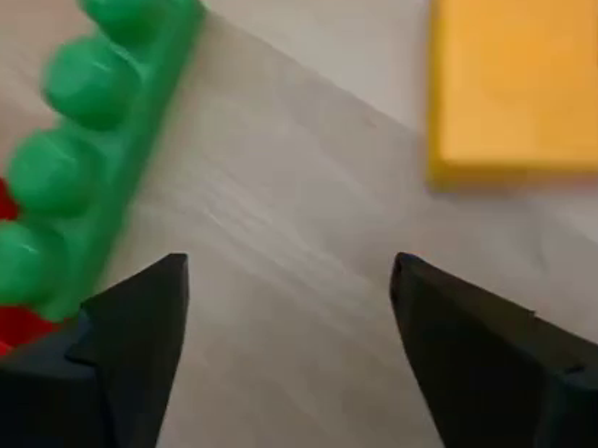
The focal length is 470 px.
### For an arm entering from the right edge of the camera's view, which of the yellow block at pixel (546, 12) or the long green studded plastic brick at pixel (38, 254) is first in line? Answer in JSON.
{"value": "the yellow block"}

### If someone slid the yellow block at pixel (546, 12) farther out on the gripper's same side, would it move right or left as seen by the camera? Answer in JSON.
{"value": "right"}

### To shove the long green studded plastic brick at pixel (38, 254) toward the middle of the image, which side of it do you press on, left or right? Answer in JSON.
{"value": "left"}

